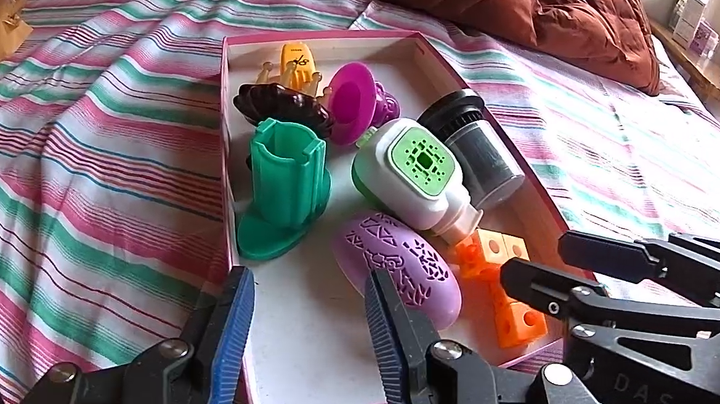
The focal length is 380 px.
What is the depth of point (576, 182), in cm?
25.5
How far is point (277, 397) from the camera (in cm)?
14.7
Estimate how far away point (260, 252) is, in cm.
19.2
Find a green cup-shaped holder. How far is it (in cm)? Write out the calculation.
Pixel: (291, 182)
Opposite edges: (276, 256), (297, 124)
Apparent span = sqrt((297 - 276)^2 + (256 - 124)^2) = 134 px
Actual span: about 6.9 cm
Depth = focal length * actual span / apparent span = 380 * 6.9 / 134 = 19.6 cm
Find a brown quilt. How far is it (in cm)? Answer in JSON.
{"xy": [575, 7], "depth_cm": 41.7}
